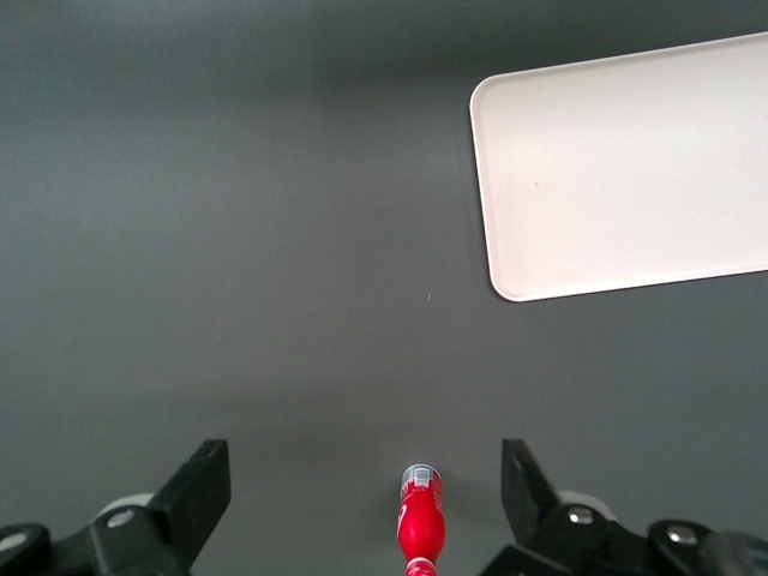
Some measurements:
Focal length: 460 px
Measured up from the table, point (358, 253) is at 0.0 centimetres.
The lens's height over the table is 56.7 centimetres.
